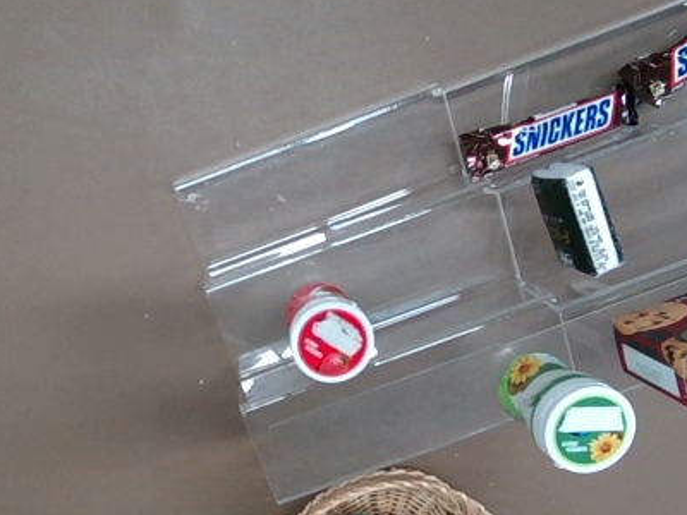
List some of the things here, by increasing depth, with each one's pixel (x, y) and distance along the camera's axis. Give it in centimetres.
white green-lidded container: [581, 423]; 36.8 cm
white red-lidded container: [330, 337]; 40.8 cm
small black box: [576, 217]; 44.2 cm
chocolate bar: [497, 148]; 49.3 cm

